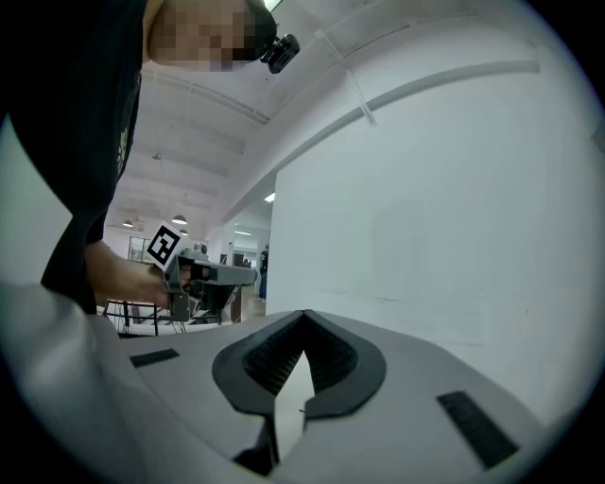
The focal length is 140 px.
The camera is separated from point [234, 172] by 2877 millimeters.
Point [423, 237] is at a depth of 458 millimeters.
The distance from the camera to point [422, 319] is 406 millimeters.
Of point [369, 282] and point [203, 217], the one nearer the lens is point [369, 282].
